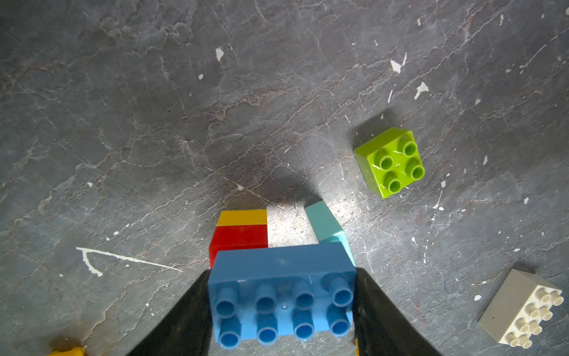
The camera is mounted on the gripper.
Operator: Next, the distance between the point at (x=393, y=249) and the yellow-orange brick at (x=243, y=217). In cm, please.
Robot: Around 12.9 centimeters.
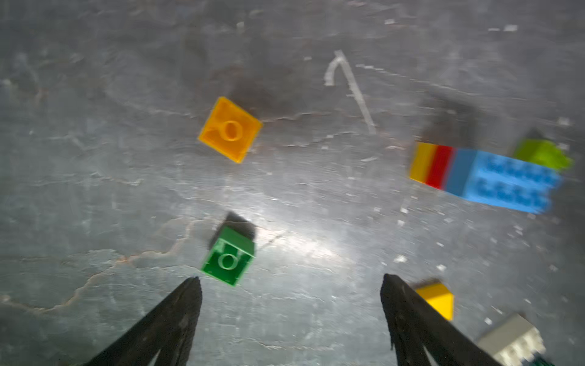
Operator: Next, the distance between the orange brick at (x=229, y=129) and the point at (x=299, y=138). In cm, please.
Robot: Around 5.8 centimeters.
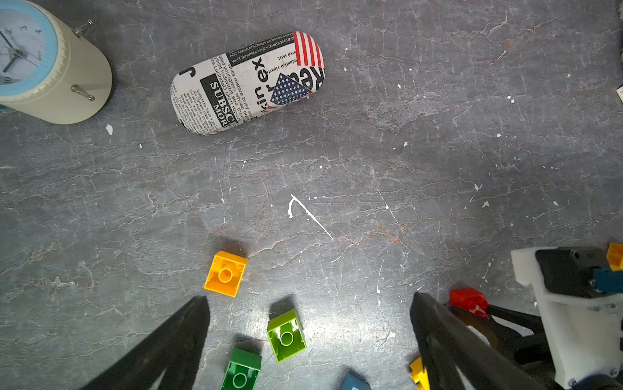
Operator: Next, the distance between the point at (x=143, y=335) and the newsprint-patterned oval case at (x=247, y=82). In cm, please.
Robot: Around 26.1 centimeters.
